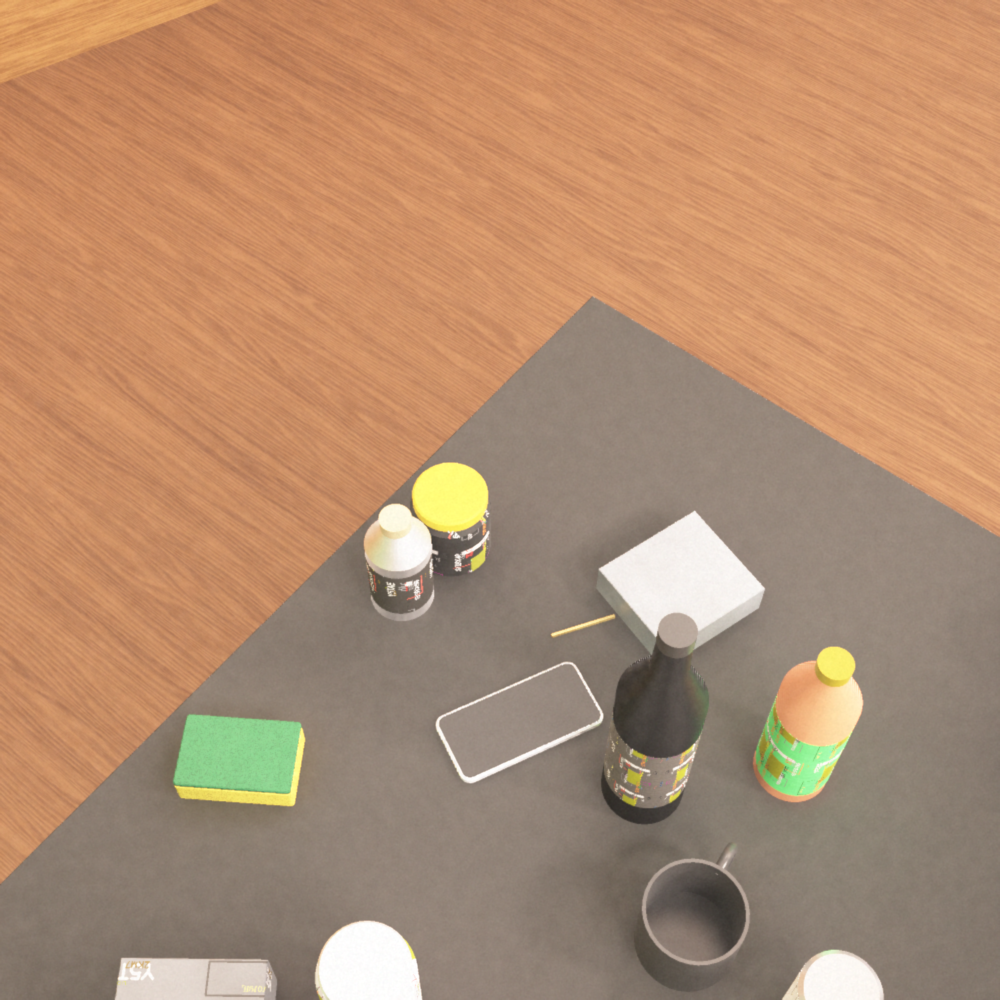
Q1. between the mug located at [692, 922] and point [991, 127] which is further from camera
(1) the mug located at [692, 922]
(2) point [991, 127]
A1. (2)

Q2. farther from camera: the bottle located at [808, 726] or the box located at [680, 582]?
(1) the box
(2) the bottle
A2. (1)

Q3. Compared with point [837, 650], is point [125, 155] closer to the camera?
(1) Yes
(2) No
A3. (2)

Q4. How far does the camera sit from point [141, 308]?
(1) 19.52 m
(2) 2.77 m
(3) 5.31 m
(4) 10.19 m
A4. (2)

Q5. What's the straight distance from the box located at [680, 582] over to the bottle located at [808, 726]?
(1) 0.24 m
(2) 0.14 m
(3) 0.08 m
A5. (1)

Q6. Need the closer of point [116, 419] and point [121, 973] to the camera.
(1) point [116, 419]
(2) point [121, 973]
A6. (2)

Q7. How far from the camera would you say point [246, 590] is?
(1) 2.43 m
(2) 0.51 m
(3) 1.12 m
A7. (1)

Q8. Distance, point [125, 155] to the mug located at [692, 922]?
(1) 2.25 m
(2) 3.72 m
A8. (1)

